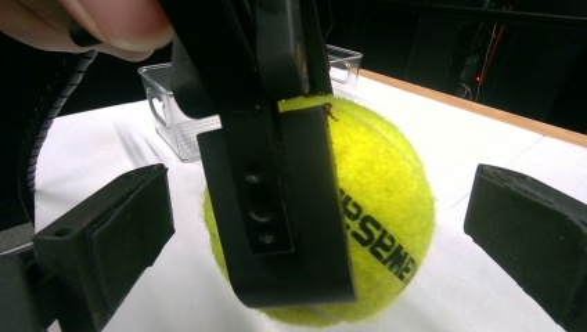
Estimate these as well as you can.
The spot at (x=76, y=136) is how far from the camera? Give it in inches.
13.3
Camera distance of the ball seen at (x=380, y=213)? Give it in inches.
2.2
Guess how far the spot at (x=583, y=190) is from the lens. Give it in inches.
10.5
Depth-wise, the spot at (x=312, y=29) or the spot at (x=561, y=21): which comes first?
spot at (x=312, y=29)
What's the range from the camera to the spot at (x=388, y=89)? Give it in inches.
19.6
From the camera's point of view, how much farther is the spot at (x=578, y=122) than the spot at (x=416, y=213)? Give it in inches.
47.6
